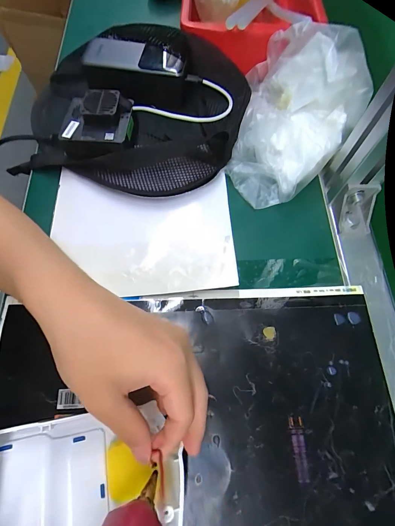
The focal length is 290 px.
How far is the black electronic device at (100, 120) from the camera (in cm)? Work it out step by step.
Endpoints: (61, 124), (133, 124)
Actual span ≈ 8.2 cm
Span in the image = 133 - 61 = 72 px
Depth = focal length × actual span / span in the image = 290 × 8.2 / 72 = 33.0 cm
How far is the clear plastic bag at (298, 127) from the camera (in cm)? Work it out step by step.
Endpoints: (354, 28), (245, 200)
Actual span ≈ 22.5 cm
Span in the image = √((354 - 245)² + (200 - 28)²) = 204 px
Depth = focal length × actual span / span in the image = 290 × 22.5 / 204 = 32.0 cm
